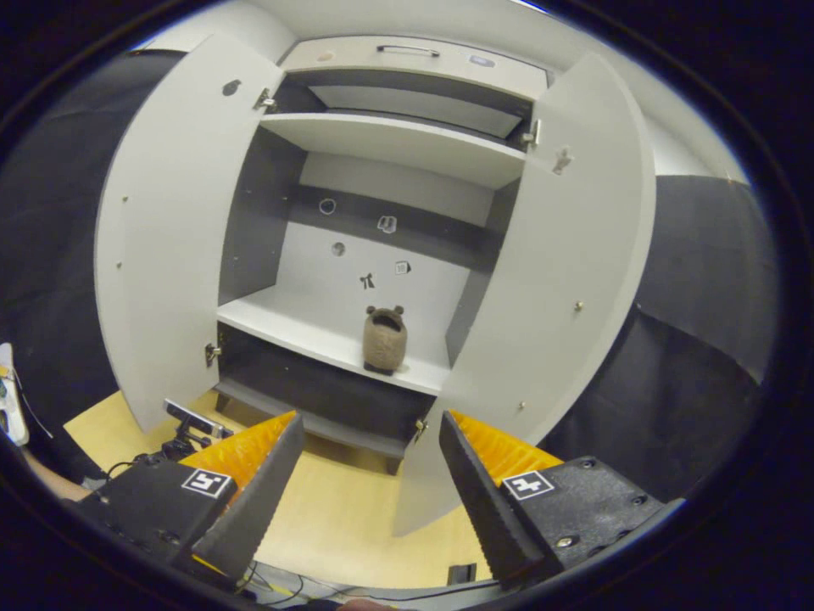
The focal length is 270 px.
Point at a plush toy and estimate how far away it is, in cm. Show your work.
Position in the image: (382, 332)
Edges: (363, 340), (406, 340)
Apparent size = 406 − 363 = 43 px
Real size ≈ 7.0 cm
Distance = focal length × real size ÷ apparent size = 270 × 7.0 ÷ 43 = 44.0 cm
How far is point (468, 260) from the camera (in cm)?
63.2
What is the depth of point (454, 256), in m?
0.639
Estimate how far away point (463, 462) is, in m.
0.097
